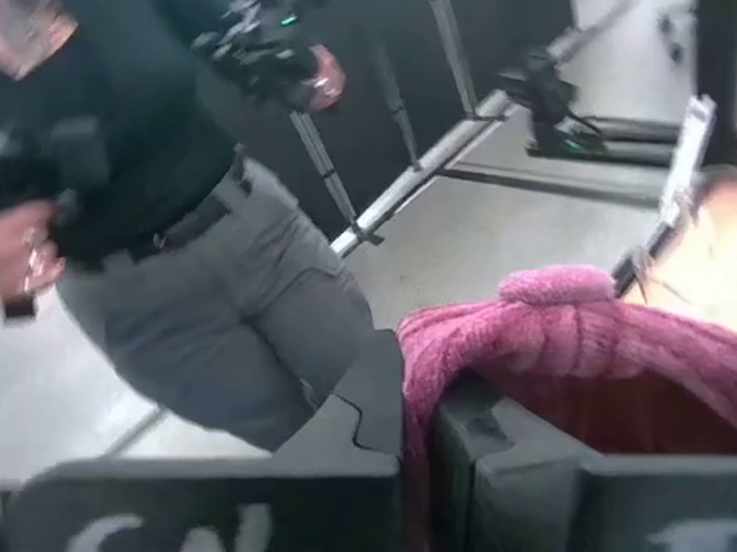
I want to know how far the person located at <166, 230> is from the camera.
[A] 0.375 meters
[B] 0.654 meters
B
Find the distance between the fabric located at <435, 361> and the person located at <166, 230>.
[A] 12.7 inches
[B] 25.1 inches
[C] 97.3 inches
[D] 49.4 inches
B
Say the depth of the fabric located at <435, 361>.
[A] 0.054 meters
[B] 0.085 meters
B
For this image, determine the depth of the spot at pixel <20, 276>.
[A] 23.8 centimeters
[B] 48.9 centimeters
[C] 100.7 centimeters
B
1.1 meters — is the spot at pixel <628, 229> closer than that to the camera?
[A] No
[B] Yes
A
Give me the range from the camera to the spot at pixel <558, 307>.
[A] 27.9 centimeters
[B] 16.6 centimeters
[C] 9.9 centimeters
C
